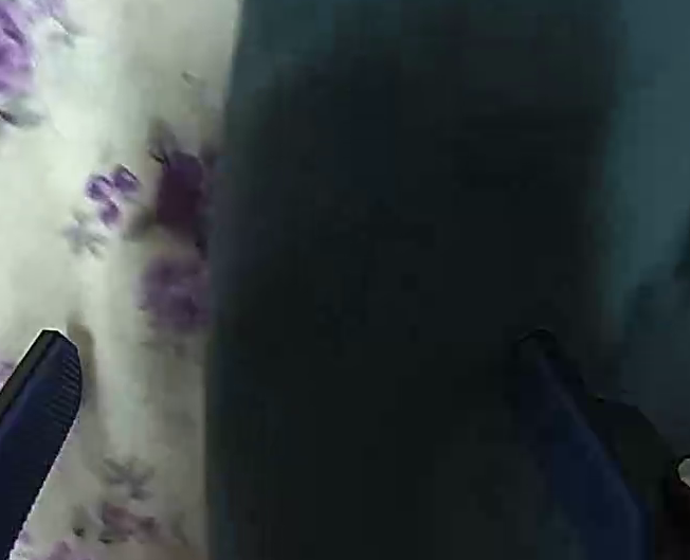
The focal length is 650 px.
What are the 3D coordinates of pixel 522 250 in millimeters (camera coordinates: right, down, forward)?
(30, -4, 109)

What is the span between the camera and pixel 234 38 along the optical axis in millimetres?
99

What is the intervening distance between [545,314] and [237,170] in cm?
5.8

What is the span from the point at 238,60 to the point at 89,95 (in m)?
0.025

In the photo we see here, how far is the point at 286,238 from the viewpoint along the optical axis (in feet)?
0.341

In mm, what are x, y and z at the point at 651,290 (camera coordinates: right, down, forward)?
(58, 4, 114)

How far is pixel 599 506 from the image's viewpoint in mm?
81

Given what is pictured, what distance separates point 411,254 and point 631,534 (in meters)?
0.057

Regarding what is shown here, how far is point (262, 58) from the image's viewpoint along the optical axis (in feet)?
0.330

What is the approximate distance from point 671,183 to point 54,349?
0.111 m

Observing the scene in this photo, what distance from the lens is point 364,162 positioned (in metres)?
0.105

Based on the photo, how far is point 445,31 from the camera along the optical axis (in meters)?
0.104

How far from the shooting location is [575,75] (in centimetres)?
10.7

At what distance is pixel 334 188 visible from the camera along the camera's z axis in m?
0.104

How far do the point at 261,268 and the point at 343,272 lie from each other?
13 mm

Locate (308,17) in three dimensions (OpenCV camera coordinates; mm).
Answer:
(-6, -43, 102)

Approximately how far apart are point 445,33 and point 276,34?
29mm

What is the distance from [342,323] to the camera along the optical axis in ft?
0.346
